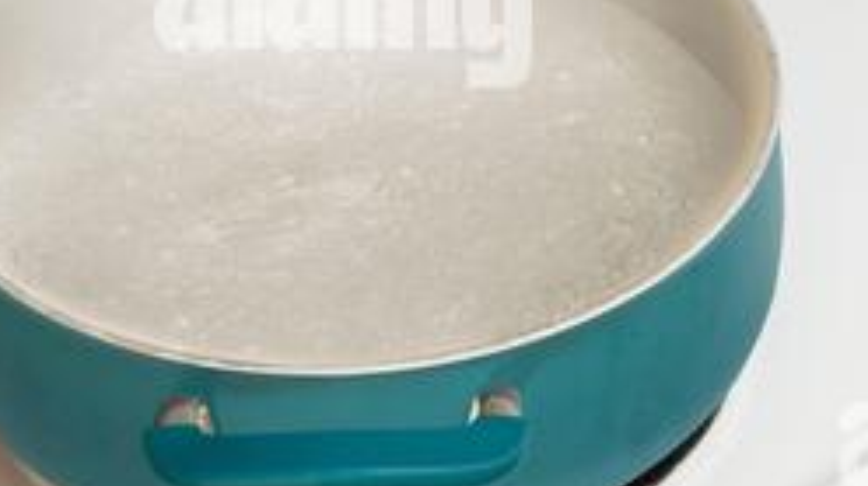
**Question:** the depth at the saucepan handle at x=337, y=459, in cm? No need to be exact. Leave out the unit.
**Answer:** 107

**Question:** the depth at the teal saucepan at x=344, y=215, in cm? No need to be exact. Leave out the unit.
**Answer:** 120

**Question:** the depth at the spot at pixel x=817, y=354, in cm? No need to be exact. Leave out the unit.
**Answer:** 123

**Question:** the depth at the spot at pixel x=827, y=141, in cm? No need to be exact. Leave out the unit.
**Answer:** 132

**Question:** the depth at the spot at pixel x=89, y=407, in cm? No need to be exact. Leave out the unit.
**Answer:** 110

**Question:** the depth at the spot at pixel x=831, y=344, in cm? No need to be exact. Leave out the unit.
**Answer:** 124

